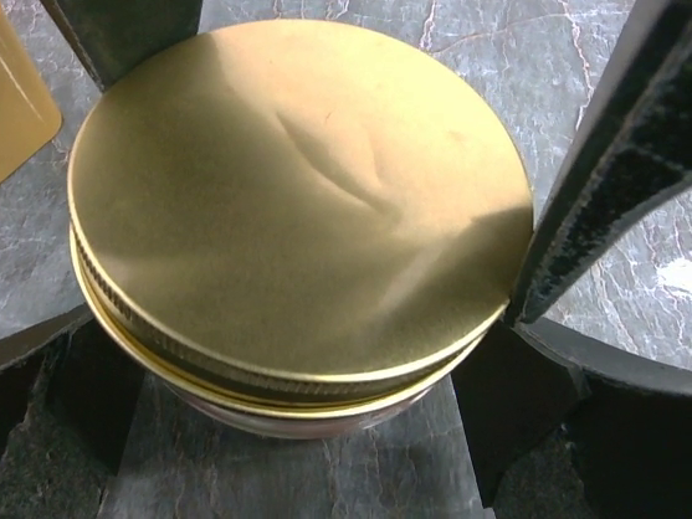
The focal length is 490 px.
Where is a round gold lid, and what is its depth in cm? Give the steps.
Location: (301, 201)
Opposite edges: (70, 201), (531, 201)
Size in pixels = 531 - 70 = 461 px
Actual size ≈ 7.8 cm
Distance from the camera = focal length * actual size / size in pixels = 490 * 7.8 / 461 = 8.3 cm
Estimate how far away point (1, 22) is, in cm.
13.9
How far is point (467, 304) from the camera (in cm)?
7.6
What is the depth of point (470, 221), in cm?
8.2
